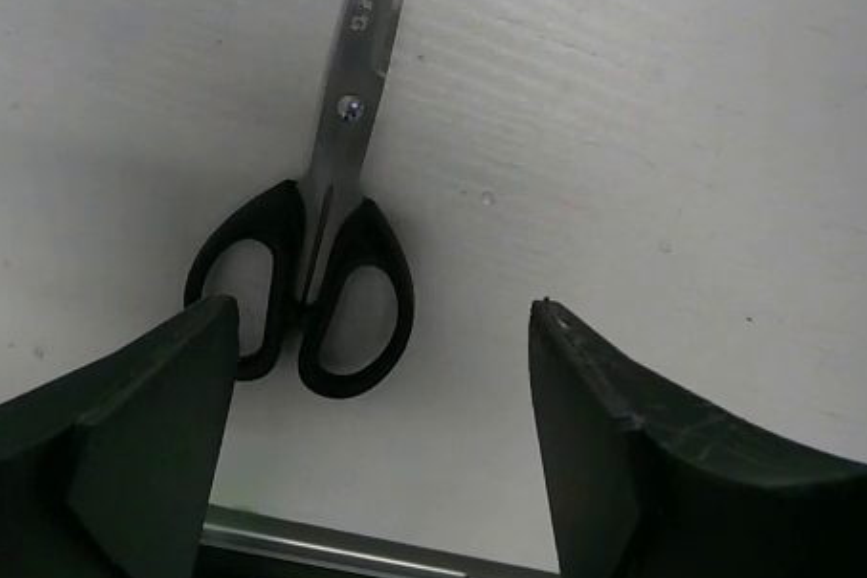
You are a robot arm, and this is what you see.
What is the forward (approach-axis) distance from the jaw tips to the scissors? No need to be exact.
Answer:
5 cm.
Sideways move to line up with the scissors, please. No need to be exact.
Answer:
Left 2 cm.
